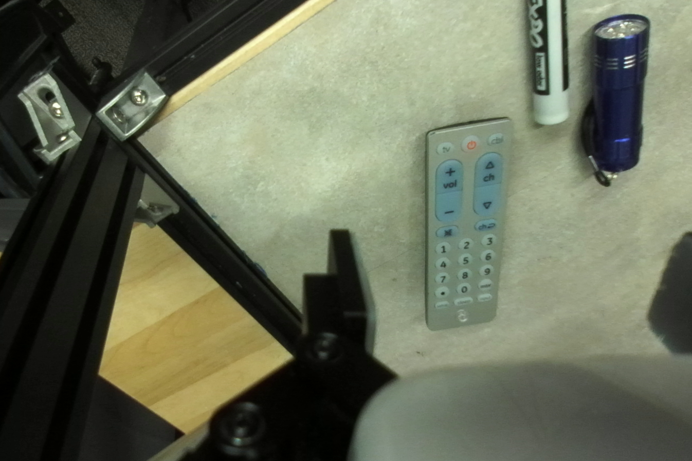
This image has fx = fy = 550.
[request] Splitting the picture with one vertical line so the remote and the blue flashlight land on different sides, which side gets the blue flashlight: left or right?
[reply] right
[request] If you packed items into a bag while scanning the picture left to right, would the remote go in after the blue flashlight?
[reply] no
